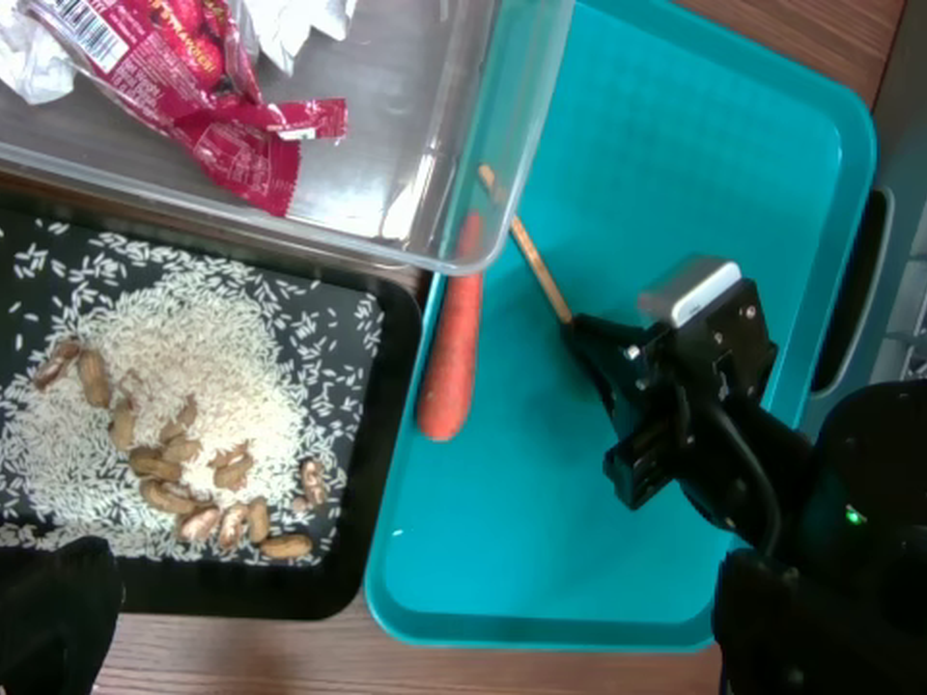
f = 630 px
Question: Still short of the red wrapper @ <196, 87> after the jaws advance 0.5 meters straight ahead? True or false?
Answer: false

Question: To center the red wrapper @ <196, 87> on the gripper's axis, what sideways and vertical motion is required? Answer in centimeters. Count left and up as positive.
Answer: [+10.0, +5.4]

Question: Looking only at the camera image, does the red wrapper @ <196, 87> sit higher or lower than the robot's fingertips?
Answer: higher

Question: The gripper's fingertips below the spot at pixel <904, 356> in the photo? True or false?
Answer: true

